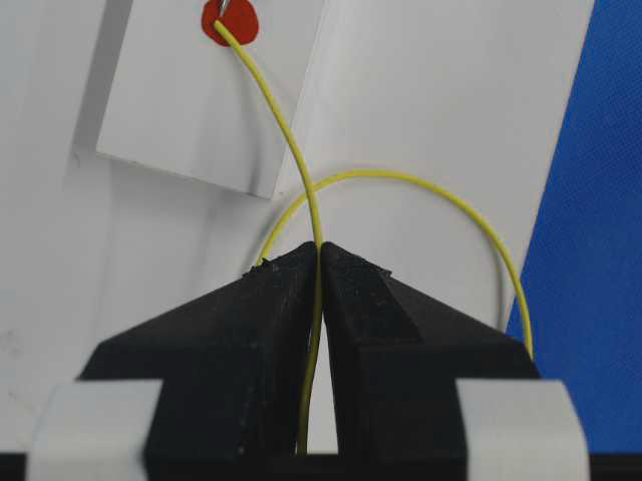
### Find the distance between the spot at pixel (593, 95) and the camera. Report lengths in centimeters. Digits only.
23.0

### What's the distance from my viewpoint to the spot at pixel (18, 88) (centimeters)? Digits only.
21.2

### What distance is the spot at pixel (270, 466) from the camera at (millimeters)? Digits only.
72

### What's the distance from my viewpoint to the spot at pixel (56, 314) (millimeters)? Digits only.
217

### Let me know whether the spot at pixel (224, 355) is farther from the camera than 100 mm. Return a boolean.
false

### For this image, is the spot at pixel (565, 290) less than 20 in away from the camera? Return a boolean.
true

